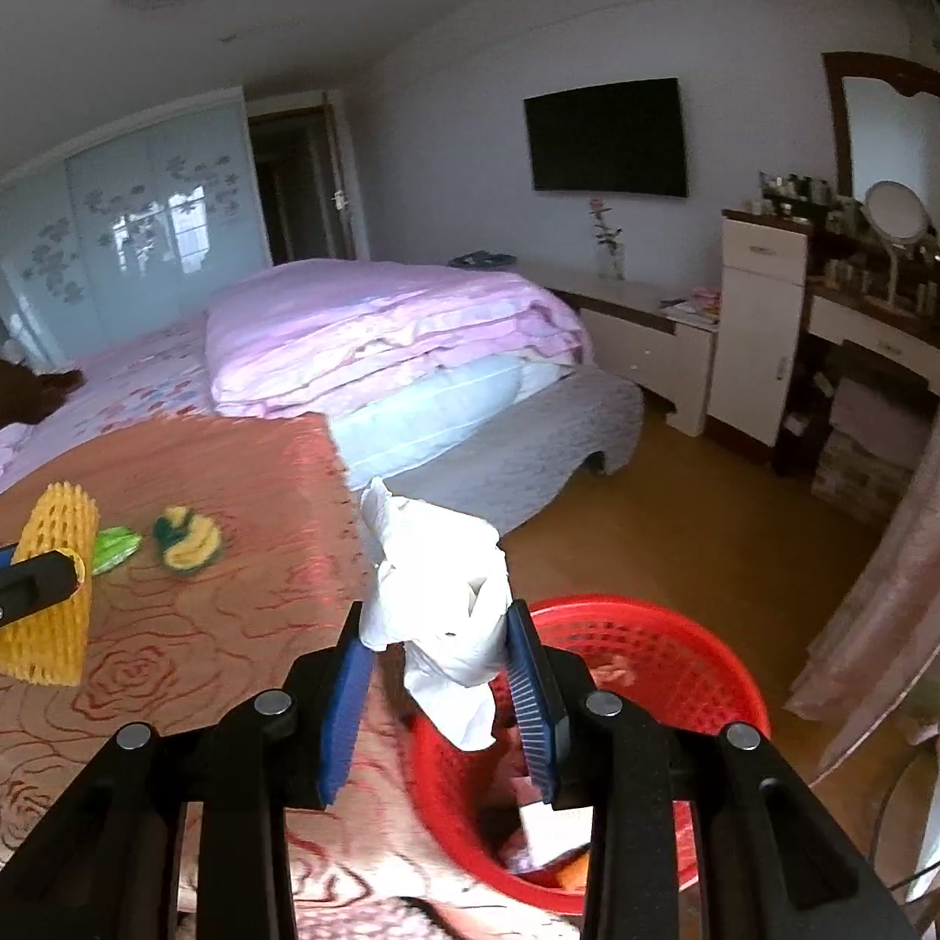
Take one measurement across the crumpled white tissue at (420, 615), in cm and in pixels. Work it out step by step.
Actual span ≈ 3.3 cm
Edges: (363, 615), (507, 615)
Span in pixels = 507 − 363 = 144 px
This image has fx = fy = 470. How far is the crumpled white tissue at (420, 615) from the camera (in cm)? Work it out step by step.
Depth = focal length × actual span ÷ span in pixels = 470 × 3.3 ÷ 144 = 10.8 cm
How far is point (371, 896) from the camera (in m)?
0.142
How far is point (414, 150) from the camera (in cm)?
271.2
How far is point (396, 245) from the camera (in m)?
3.560
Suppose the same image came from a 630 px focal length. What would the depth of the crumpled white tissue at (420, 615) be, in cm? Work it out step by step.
Depth = focal length × actual span ÷ span in pixels = 630 × 3.3 ÷ 144 = 14.4 cm
